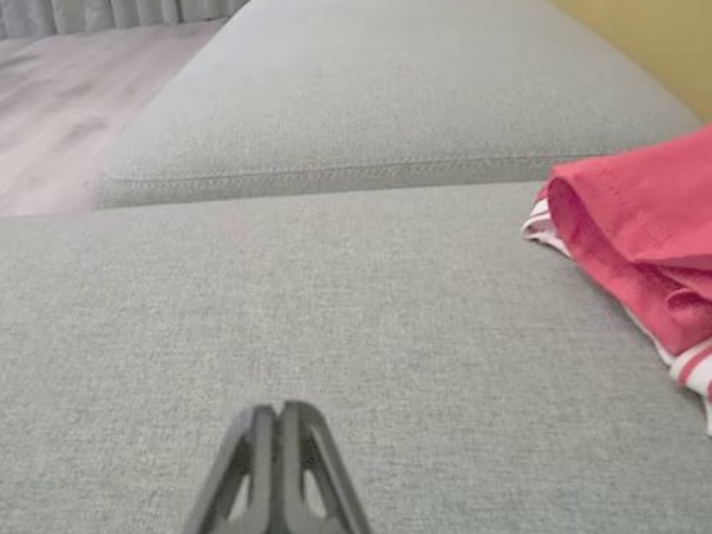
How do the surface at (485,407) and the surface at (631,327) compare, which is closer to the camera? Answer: The surface at (485,407) is closest.
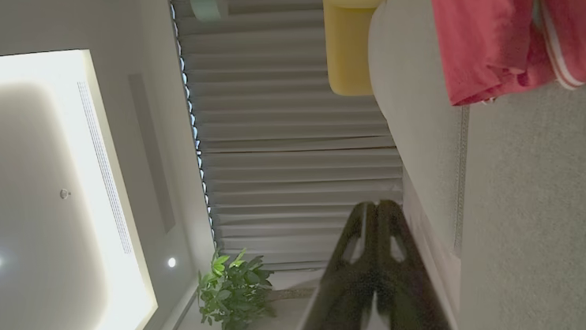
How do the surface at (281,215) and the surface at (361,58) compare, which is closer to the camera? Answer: The surface at (361,58) is closest.
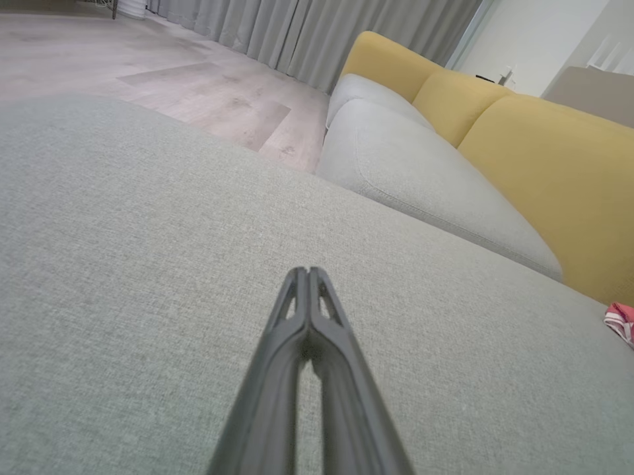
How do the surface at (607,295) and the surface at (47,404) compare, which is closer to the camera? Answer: The surface at (47,404) is closest.
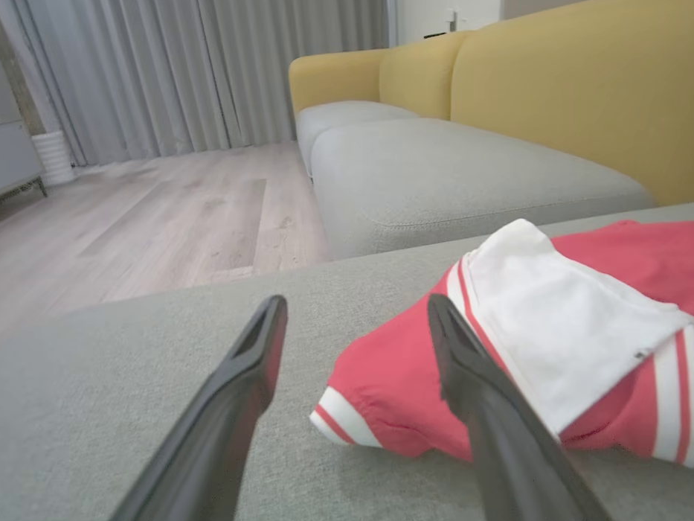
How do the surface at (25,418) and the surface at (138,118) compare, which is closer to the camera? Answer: The surface at (25,418) is closest.
